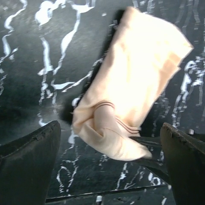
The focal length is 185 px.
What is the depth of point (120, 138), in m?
0.175
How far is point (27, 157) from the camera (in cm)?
9.2
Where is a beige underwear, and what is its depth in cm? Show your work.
Location: (135, 72)
Opposite edges: (103, 154), (160, 18)
Apparent size = √((160 - 103)² + (154 - 18)²) = 147 px
Physical size ≈ 15.9 cm
Depth = focal length · physical size / apparent size = 185 · 15.9 / 147 = 20.0 cm
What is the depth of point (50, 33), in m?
0.161
